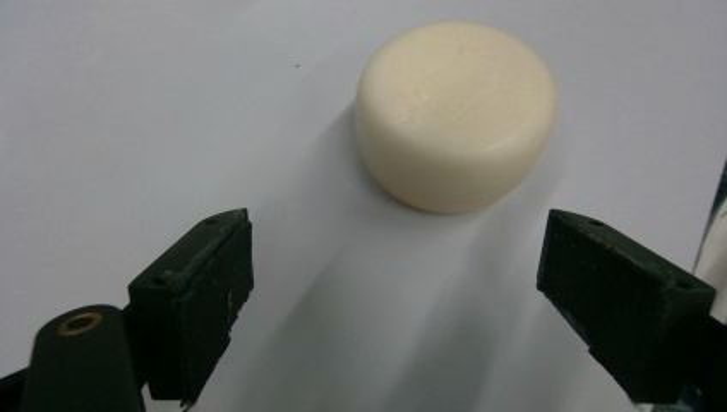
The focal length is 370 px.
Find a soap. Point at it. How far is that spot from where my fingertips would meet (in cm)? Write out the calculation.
Where the fingertips would meet: at (395, 230), depth: about 11.4 cm
Soap: at (456, 112), depth: about 11.2 cm
Ahead = object depth - fingertip depth = 11.2 - 11.4 = -0.2 cm
Right of the fingertips: about 1.9 cm
Down from the fingertips: about -3.6 cm
Straight-line distance = sqrt(ahead^2 + right^2 + down^2) = sqrt((-0.2)^2 + 1.9^2 + (-3.6)^2) = 4.1 cm
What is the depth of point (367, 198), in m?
0.146
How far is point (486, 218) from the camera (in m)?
0.141
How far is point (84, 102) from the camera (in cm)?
16.6
